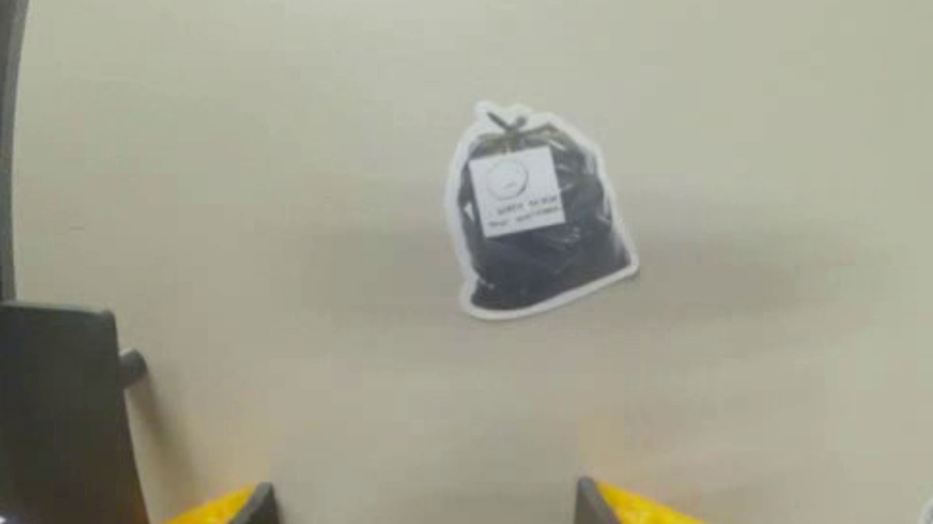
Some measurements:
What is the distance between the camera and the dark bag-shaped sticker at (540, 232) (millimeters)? 160 mm
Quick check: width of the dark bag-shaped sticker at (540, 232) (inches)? 1.7 in
